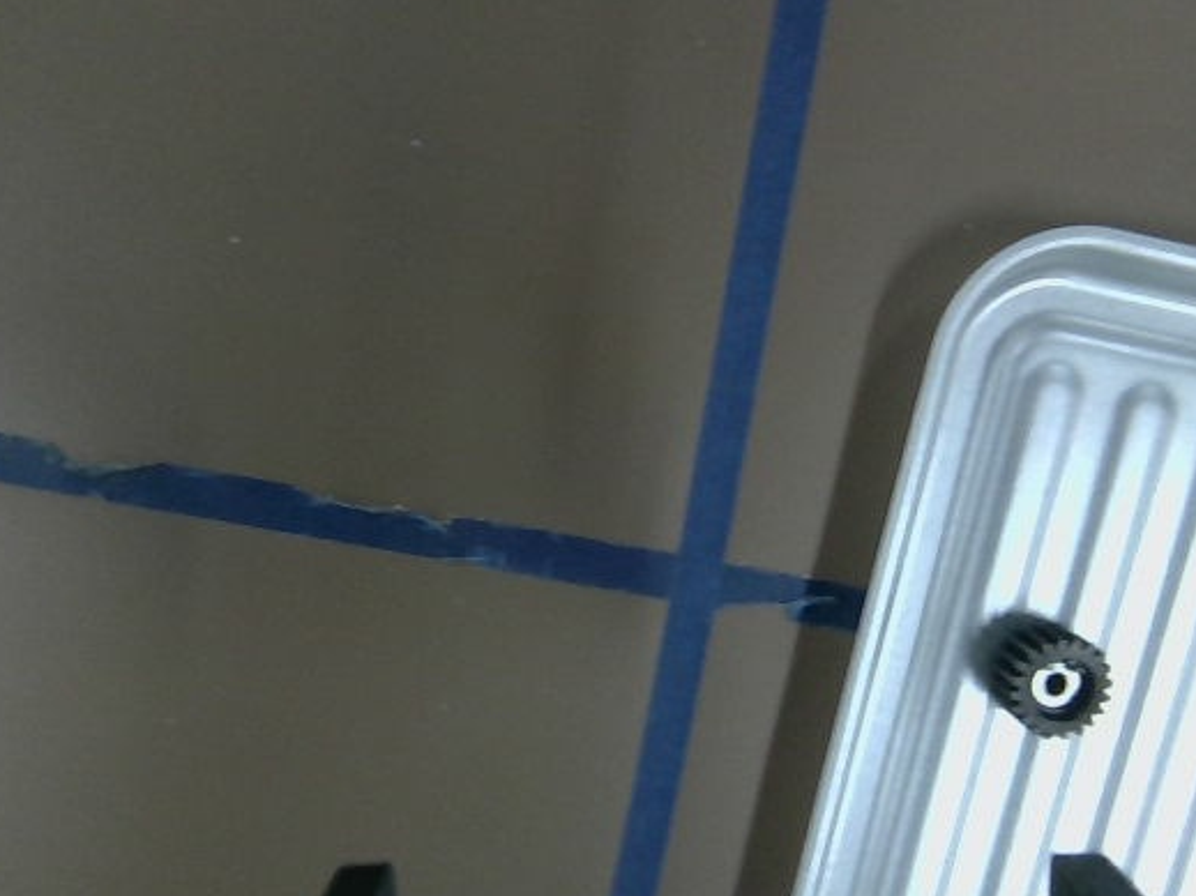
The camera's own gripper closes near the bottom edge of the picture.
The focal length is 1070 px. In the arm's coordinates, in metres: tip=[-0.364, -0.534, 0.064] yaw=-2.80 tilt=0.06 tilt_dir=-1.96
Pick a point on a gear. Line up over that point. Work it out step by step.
Gear: pixel (1042, 671)
Spot straight below the gripper: (680, 749)
Error right in the image: about 0.072 m
Error up in the image: about 0.017 m
Image right, in the arm's axes = (cos(yaw), sin(yaw)) = (cos(-2.80), sin(-2.80)) = (-0.942, -0.335)
Image up, in the arm's axes = (-sin(yaw), cos(yaw)) = (0.335, -0.942)
Move = error right * image right + error up * image up = 0.072 * (-0.942, -0.335) + 0.017 * (0.335, -0.942) = (-0.062, -0.040) m
Goal = tip + move = (-0.364, -0.534) + (-0.062, -0.040) = (-0.426, -0.574) m
Distance to move = sqrt((-0.062)^2 + (-0.040)^2) = 0.074 m
Lined up already (within 0.02 m)? 0.074 >= 0.02, so no
